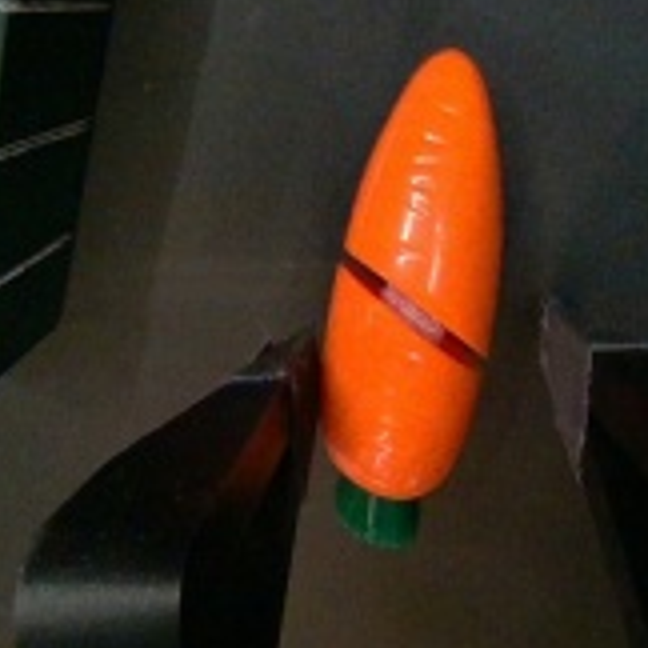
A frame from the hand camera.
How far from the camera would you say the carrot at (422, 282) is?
Approximately 0.121 meters
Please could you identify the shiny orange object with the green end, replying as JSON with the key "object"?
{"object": "toy carrot"}
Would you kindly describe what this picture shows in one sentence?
A shiny toy carrot with a diagonal split across it lies on a dark grey surface near the black fingers of a gripper.
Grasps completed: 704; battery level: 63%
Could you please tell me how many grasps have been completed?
704 grasps
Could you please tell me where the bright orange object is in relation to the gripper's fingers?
The orange object is between the gripper's two black fingers, close to the left one.
